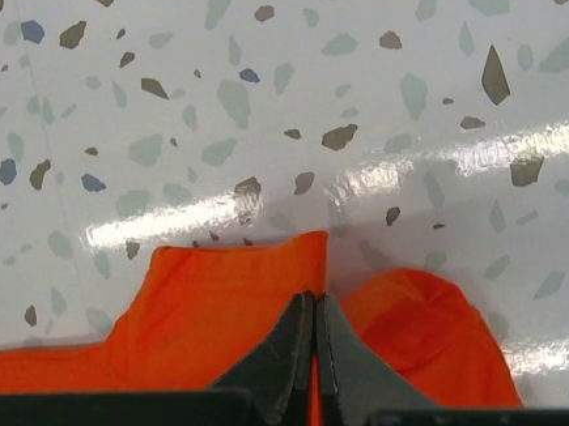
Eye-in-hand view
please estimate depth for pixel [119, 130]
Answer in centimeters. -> Its depth is about 29.2 centimeters.
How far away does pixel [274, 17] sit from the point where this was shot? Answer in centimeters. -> I'd say 26.7 centimeters.
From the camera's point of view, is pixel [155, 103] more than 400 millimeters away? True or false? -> False.
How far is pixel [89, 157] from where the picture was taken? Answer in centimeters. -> Maybe 29.8 centimeters.
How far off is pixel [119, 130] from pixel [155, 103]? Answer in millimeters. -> Looks like 26 millimeters.
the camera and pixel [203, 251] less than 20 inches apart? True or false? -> True.
